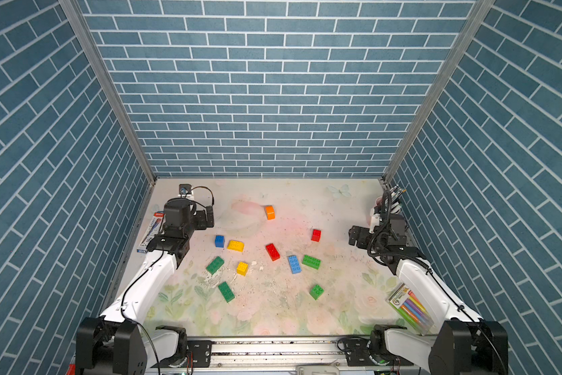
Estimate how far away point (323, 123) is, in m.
1.032
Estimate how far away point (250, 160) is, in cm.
119.9
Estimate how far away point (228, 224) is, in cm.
105.9
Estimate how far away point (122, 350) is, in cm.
39.5
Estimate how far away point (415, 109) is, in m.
0.999
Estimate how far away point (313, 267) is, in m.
0.934
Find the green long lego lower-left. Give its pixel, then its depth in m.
(224, 288), 0.873 m
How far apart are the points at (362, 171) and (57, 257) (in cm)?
125.5
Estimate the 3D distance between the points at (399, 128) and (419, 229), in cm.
43.5
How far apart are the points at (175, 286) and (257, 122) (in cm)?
71.3
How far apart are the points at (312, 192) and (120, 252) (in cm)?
87.5
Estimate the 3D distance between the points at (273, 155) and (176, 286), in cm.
69.1
